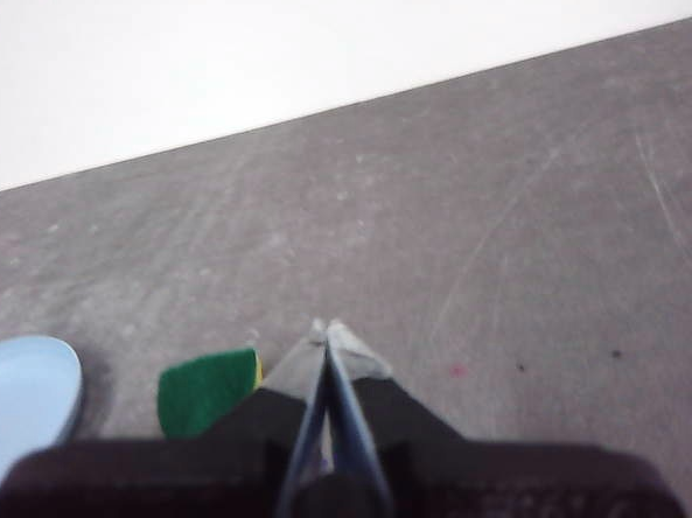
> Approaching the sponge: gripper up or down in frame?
Down.
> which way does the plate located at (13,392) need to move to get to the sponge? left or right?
Right.
